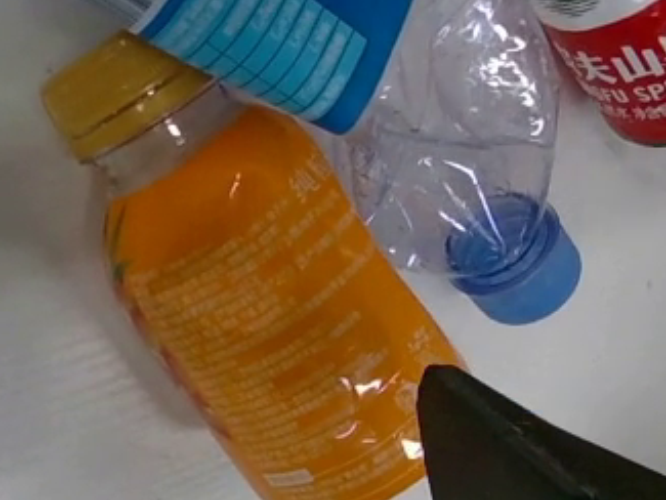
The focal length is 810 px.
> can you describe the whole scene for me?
a few drink containers are lying close together on a white surface. there's a bottle with an orange label and a gold cap, a clear crumpled plastic bottle with a blue cap, a red and white container, and something blue with a light blue printed panel at the top. a dark gripper finger pokes in from the lower right.
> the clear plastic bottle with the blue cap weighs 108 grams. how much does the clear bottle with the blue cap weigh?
it weighs 108 grams.
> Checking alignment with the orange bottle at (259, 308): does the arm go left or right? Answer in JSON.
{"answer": "right"}
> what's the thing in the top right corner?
it's a red and white container with white writing on it, probably a drink can.
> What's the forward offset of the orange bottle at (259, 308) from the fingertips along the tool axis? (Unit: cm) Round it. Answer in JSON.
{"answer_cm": 2}
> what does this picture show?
it shows a close-up of bottles and other packaging on a white surface, with a dark gripper part at the edge.
